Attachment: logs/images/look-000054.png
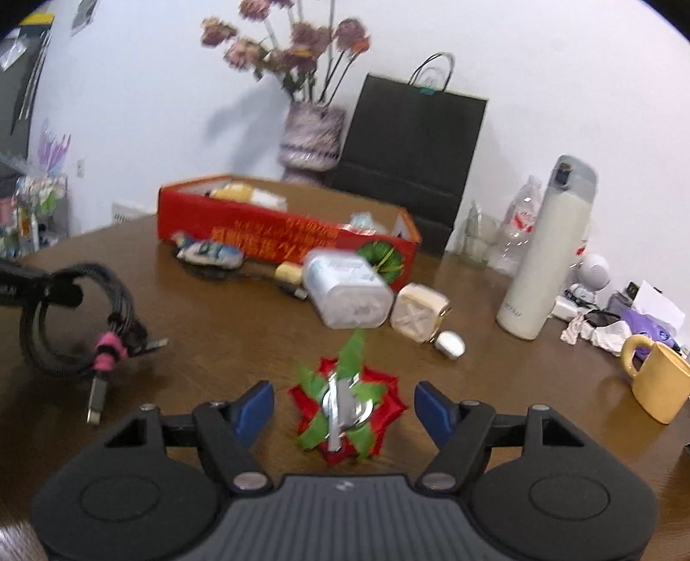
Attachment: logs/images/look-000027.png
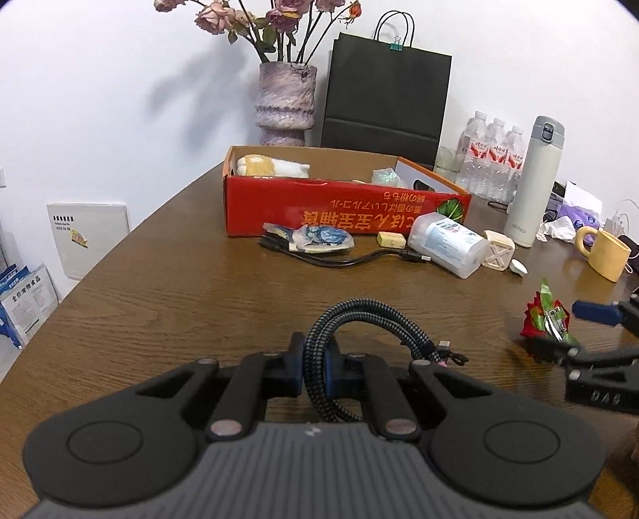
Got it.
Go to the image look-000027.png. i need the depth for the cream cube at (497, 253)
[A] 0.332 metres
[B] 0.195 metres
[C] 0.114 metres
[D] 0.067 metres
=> A
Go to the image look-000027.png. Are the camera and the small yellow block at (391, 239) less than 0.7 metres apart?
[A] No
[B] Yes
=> B
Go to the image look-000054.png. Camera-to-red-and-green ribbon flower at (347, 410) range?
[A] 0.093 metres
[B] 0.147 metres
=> B
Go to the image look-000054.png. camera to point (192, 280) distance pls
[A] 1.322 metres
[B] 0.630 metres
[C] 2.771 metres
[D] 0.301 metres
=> D
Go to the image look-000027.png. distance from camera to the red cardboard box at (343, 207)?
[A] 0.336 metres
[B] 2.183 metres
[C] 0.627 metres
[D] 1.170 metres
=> A
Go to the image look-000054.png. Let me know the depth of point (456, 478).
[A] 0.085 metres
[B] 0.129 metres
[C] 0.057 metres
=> C
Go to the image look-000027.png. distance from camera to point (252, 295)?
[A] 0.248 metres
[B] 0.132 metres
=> A
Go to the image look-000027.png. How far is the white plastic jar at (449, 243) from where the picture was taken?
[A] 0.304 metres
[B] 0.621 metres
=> A
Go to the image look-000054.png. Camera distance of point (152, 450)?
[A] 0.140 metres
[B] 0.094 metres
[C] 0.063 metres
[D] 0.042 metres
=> C
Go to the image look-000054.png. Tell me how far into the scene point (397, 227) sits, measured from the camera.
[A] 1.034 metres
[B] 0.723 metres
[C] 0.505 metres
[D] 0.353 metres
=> C
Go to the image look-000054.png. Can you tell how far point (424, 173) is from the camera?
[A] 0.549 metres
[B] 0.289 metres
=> A
